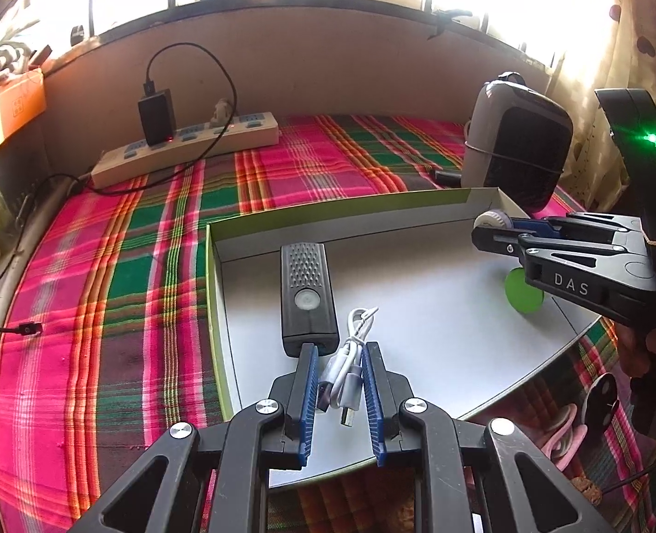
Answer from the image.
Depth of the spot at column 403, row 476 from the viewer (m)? About 0.102 meters from the camera.
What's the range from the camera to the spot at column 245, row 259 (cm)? 18.8 centimeters.
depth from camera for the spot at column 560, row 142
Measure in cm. The camera is 18.9 centimeters from the spot at column 560, row 142.
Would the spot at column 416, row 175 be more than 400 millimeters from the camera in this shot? No
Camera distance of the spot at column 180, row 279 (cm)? It's about 17.6 centimeters away.
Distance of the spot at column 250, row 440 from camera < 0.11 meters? Yes
